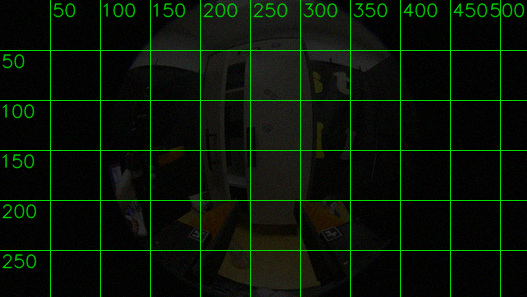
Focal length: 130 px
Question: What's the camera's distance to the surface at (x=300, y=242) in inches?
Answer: 18.3

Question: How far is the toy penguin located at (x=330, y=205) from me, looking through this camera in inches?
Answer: 20.4

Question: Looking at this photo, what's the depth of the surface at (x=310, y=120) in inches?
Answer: 15.5

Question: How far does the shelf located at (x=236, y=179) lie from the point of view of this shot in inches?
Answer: 24.6

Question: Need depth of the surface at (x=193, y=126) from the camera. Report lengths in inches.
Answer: 28.8

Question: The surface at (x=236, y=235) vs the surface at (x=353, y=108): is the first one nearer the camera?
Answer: yes

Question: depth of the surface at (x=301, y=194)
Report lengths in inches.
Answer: 18.4

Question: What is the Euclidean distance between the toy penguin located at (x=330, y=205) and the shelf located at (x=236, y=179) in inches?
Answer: 20.1

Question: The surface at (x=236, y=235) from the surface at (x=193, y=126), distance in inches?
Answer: 32.2

